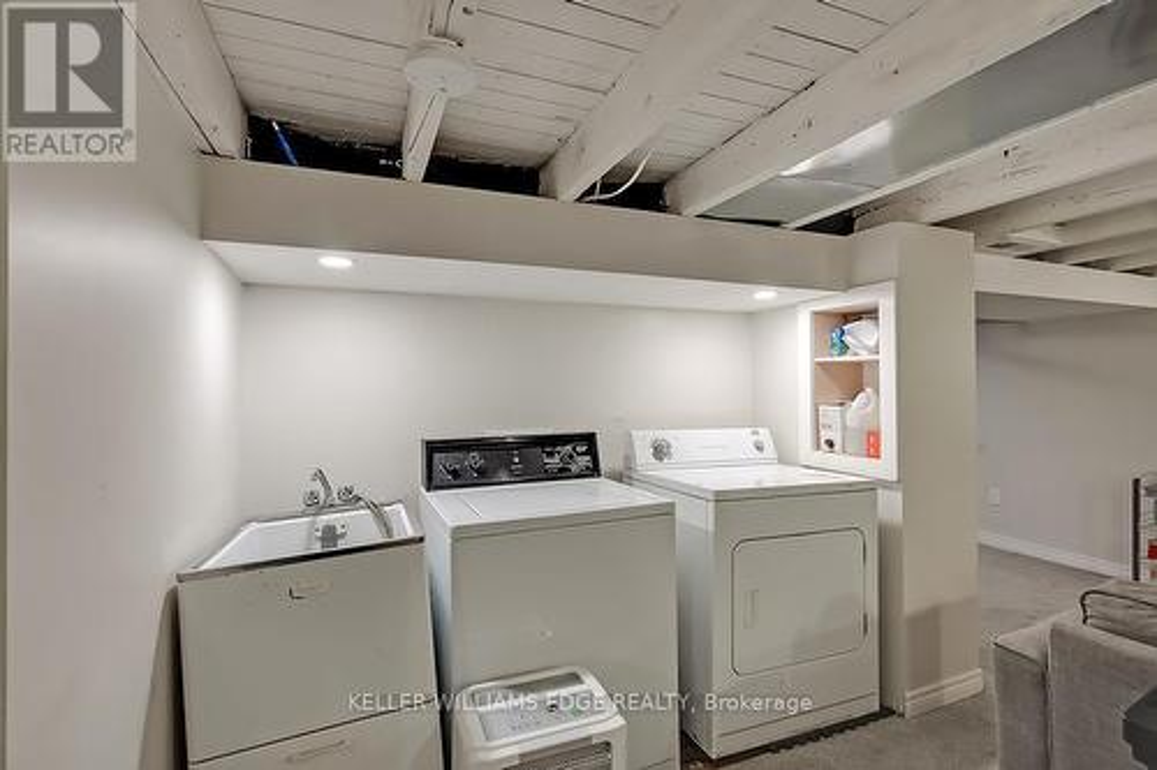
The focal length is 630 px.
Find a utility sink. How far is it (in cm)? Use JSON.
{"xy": [308, 537], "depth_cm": 160.4}
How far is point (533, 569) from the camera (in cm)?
147.5
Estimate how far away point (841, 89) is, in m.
1.264
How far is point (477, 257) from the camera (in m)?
1.573
